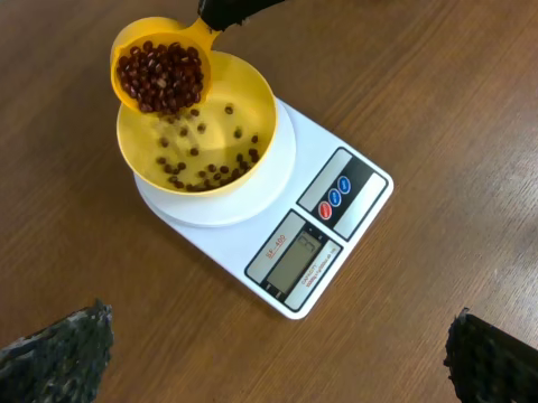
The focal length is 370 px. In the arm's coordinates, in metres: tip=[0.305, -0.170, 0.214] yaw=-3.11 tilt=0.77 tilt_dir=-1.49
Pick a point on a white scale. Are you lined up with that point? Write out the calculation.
White scale: at (278, 230)
Where the gripper would land if lowered vertically: (296, 323)
Offset right in the picture ≈ -0.016 m
Offset up in the picture ≈ 0.076 m
Picture right, in the arm's axes = (cos(yaw), sin(yaw)) = (cos(-3.11), sin(-3.11)) = (-1.000, -0.032)
Picture up, in the arm's axes = (-sin(yaw), cos(yaw)) = (0.032, -1.000)
Move = offset right × picture right + offset up × picture up = -0.016 × (-1.000, -0.032) + 0.076 × (0.032, -1.000) = (0.018, -0.075) m
Target = tip + move = (0.305, -0.170) + (0.018, -0.075) = (0.323, -0.245) m
Distance to move = √(0.018² + (-0.075)²) = 0.077 m
Lined up (within 0.02 m)? 0.077 ≥ 0.02, so no
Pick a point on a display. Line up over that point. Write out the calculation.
Display: at (303, 250)
Where the gripper would land if lowered vertically: (296, 323)
Offset right in the picture ≈ 0.005 m
Offset up in the picture ≈ 0.059 m
Picture right, in the arm's axes = (cos(yaw), sin(yaw)) = (cos(-3.11), sin(-3.11)) = (-1.000, -0.032)
Picture up, in the arm's axes = (-sin(yaw), cos(yaw)) = (0.032, -1.000)
Move = offset right × picture right + offset up × picture up = 0.005 × (-1.000, -0.032) + 0.059 × (0.032, -1.000) = (-0.003, -0.059) m
Target = tip + move = (0.305, -0.170) + (-0.003, -0.059) = (0.302, -0.229) m
Distance to move = √((-0.003)² + (-0.059)²) = 0.059 m
Lined up already (within 0.02 m)? 0.059 ≥ 0.02, so no
